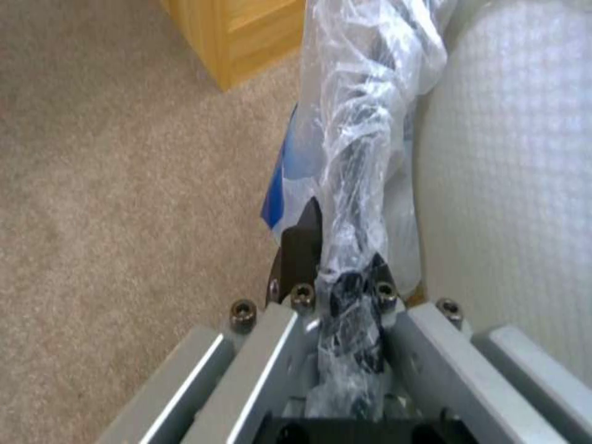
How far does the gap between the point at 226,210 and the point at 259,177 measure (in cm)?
7.2

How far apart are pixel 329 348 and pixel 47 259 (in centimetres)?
46.2

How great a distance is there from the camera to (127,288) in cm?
40.5

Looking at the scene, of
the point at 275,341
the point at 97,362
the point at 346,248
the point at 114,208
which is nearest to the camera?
the point at 275,341

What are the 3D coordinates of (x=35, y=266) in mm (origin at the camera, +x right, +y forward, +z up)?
(-349, 403, -44)

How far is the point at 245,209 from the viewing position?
0.476 meters

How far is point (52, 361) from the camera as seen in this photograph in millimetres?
360

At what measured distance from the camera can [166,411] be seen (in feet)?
0.217

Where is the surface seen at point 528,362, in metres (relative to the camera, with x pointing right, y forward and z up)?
(0.057, 0.073, -0.025)

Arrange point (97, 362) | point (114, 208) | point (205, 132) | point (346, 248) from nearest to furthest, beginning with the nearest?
point (346, 248)
point (97, 362)
point (114, 208)
point (205, 132)

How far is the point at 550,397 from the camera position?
66 millimetres

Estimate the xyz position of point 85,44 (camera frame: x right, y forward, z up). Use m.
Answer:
(-0.406, 0.580, 0.260)

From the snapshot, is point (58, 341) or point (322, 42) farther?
point (58, 341)

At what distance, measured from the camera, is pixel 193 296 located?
0.412m

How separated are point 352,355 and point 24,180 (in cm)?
55.7

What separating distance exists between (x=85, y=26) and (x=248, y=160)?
0.413 m

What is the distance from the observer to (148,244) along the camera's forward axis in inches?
17.07

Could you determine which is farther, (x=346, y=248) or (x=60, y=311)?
(x=60, y=311)

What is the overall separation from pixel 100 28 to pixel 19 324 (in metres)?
0.454

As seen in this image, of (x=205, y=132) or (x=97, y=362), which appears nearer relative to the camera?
(x=97, y=362)

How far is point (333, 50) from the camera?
0.126 metres

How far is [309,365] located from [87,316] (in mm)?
395

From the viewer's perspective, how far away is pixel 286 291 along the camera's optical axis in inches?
4.40
